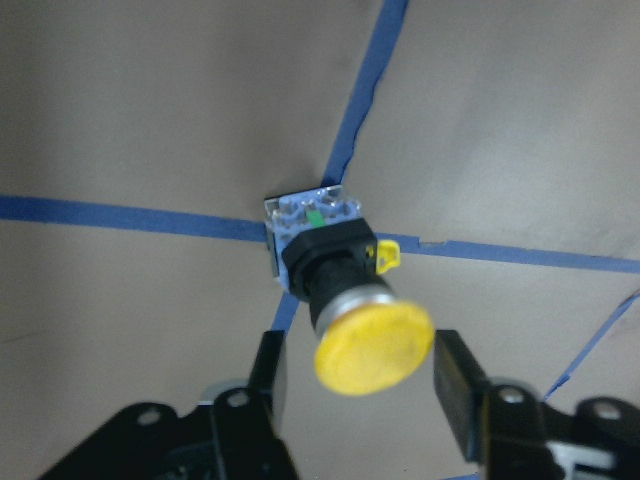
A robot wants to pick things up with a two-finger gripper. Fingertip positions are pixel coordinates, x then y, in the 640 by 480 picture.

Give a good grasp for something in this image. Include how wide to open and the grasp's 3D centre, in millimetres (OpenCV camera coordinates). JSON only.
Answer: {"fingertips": [[266, 328], [424, 250]], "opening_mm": 59, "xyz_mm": [6, 17, 157]}

